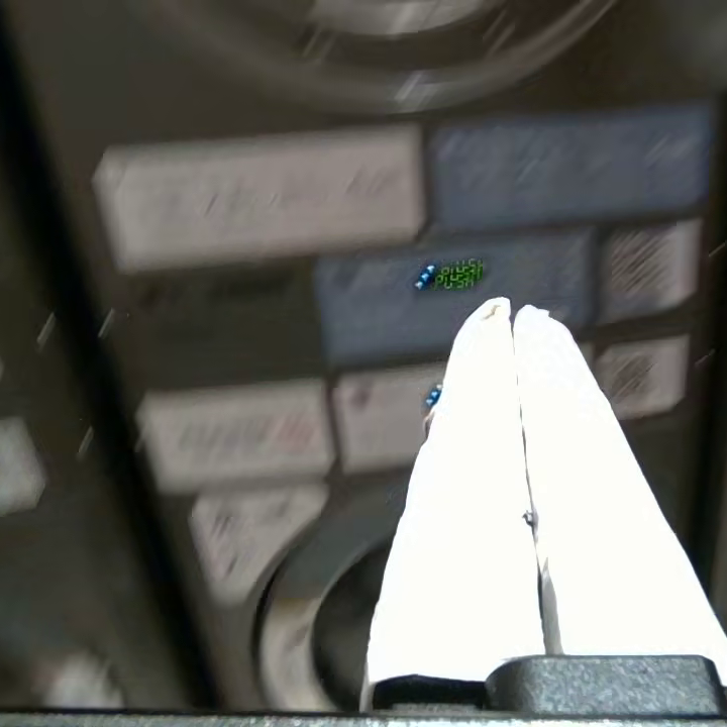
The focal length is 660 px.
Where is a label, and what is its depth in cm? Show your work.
Pixel: (210, 203)
Endpoints: (103, 212), (422, 185)
Apparent size = √((422 - 103)² + (212 - 185)²) = 320 px
Actual size ≈ 29.5 cm
Distance = focal length × actual size / apparent size = 660 × 29.5 / 320 = 60.8 cm
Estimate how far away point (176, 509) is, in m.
0.758
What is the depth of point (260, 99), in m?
0.583
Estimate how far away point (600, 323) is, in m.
0.737
